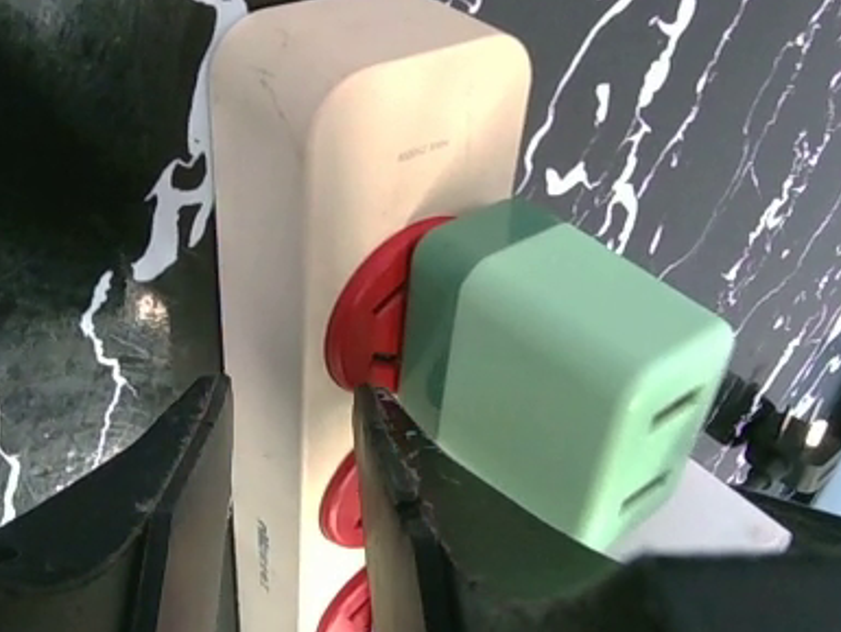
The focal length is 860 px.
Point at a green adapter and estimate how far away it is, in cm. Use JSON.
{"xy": [560, 370], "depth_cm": 11.8}
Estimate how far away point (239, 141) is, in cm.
13.4
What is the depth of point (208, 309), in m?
0.167
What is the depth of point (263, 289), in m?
0.146
